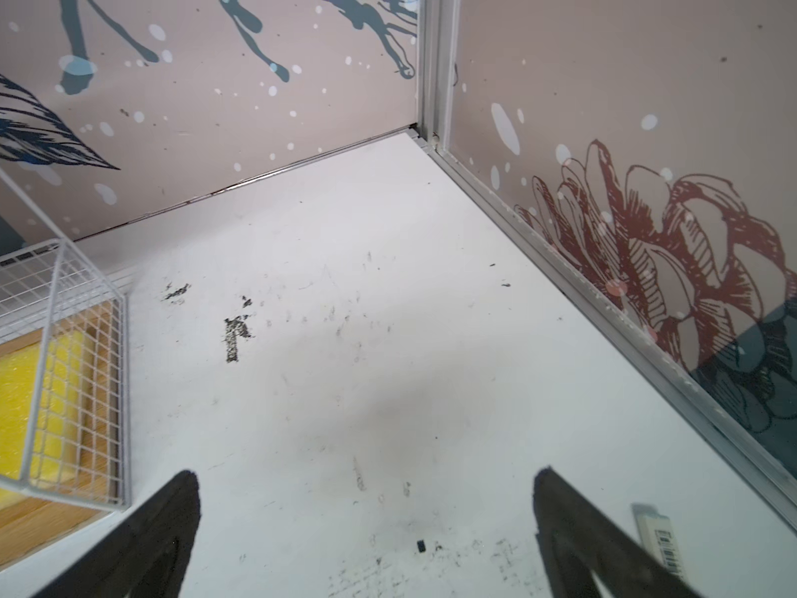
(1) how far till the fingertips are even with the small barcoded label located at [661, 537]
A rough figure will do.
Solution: Approximately 2 in.
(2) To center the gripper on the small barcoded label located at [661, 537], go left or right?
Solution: Should be right.
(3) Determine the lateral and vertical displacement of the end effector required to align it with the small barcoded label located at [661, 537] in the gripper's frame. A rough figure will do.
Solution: You'd move 7 in right and 5 in down.
